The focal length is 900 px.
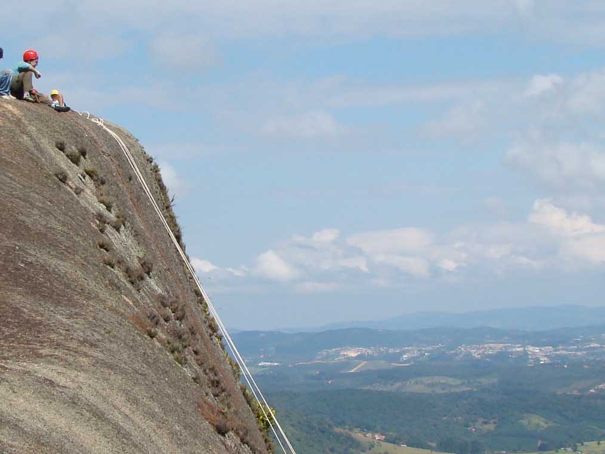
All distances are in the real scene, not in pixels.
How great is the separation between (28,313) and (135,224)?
384 inches

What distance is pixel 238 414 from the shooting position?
18.6 m

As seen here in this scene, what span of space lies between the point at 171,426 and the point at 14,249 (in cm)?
416

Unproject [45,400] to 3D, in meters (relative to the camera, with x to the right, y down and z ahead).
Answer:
(-2.86, 1.93, 9.76)

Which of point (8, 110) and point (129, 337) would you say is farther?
point (8, 110)

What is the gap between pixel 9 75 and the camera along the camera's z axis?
2299 cm

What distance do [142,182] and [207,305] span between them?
160 inches

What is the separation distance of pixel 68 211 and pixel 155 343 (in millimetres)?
3970

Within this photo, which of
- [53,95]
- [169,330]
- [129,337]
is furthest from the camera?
[53,95]

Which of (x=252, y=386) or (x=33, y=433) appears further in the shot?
(x=252, y=386)

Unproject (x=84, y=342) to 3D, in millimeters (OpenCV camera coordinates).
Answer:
(-3003, 1584, 12109)

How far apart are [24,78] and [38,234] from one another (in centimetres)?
973

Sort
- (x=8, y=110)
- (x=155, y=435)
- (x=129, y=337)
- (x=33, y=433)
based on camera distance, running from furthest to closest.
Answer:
(x=8, y=110), (x=129, y=337), (x=155, y=435), (x=33, y=433)

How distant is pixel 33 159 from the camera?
743 inches

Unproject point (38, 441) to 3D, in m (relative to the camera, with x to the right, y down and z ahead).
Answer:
(-2.61, 2.12, 8.63)

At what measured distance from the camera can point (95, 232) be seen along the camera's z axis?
57.4 feet

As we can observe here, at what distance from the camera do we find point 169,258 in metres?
23.7

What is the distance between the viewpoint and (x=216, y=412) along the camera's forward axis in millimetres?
15508

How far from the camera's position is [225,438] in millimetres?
14899

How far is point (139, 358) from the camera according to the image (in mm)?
13062

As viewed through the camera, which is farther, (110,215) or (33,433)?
(110,215)

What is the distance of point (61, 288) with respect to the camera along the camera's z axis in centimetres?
1353

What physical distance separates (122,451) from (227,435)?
18.4 ft
